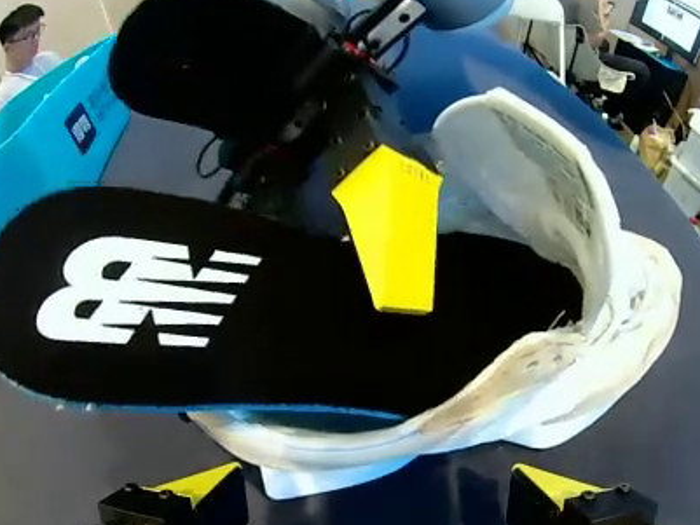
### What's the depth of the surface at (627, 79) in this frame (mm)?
1348 millimetres.

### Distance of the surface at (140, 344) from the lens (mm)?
61 millimetres.

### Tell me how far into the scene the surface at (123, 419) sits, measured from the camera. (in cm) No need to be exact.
20 centimetres.

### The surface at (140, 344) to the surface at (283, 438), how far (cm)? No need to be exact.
6 centimetres.

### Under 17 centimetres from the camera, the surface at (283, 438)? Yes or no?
Yes.

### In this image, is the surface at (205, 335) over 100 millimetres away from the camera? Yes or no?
No.

